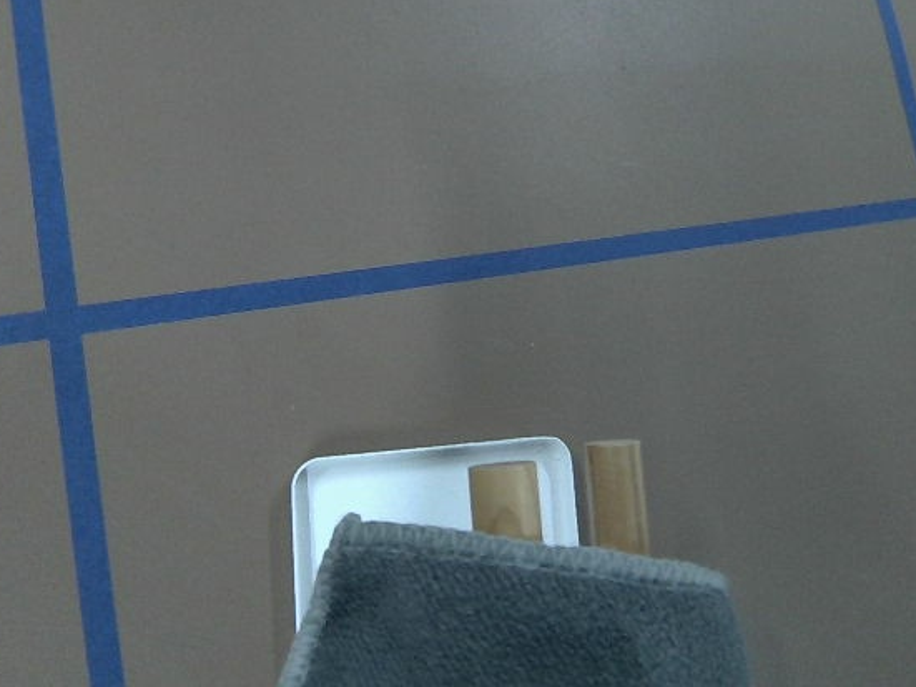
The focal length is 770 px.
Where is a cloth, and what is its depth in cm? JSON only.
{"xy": [416, 604], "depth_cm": 15.5}
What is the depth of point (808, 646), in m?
0.328
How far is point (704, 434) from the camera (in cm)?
33.1
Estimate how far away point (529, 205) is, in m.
0.325
